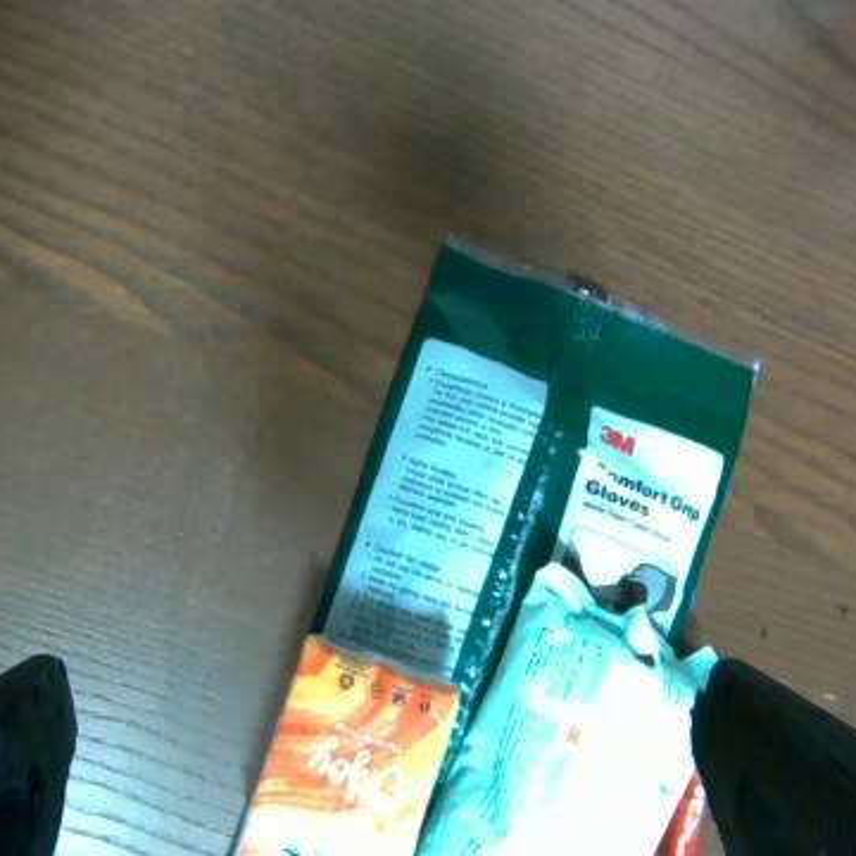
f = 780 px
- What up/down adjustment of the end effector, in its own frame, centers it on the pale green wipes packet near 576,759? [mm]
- In the gripper's frame, the vertical correction needed to align with the pale green wipes packet near 576,759 is 130 millimetres down.
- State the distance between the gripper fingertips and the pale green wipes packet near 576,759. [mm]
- The Euclidean distance from the gripper fingertips to the pale green wipes packet near 576,759 is 178 millimetres.
